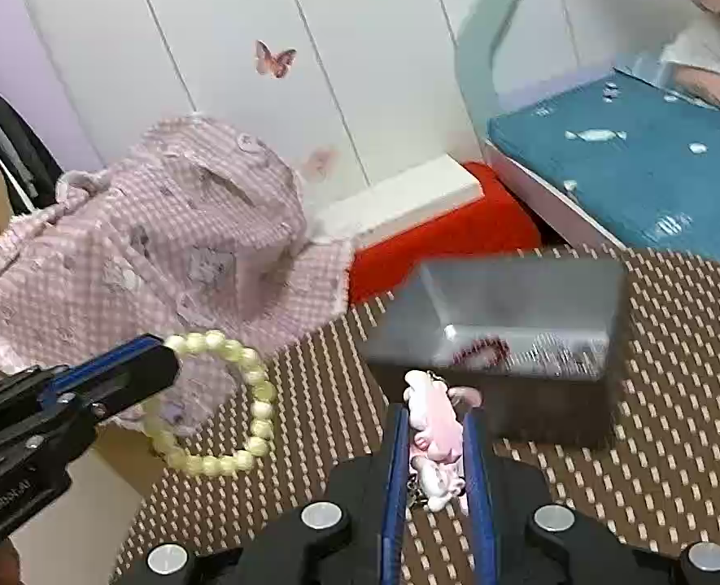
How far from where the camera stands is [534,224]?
1.35 meters

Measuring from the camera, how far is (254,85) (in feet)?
4.51

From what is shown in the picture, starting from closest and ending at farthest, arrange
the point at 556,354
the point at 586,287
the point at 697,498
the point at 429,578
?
1. the point at 697,498
2. the point at 429,578
3. the point at 586,287
4. the point at 556,354

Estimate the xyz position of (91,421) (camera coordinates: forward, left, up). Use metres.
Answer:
(0.159, 0.099, -0.046)

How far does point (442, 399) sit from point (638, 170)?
1.06m

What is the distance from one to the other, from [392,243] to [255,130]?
21.99 inches

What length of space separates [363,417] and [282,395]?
0.288 feet

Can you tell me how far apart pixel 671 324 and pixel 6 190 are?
4.525 feet

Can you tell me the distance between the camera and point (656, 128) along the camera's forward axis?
1070 mm

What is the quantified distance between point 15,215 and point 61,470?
1.26 m

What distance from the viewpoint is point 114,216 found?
78.9cm

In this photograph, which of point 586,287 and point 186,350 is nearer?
point 186,350

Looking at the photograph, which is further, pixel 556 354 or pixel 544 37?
pixel 544 37

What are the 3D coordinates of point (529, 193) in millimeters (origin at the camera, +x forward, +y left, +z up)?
(1271, -446, 268)

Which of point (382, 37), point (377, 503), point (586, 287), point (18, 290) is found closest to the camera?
point (377, 503)

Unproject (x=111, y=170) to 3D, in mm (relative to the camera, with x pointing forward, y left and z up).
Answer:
(1206, 677, 321)

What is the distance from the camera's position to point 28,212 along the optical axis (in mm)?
1118

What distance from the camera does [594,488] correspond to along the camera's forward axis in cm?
23.1

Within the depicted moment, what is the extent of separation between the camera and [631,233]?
32.50 inches

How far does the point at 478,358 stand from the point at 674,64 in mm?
1326

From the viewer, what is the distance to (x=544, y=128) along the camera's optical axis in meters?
1.29

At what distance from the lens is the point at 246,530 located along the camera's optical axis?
0.31 metres

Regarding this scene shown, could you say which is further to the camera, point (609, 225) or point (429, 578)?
point (609, 225)
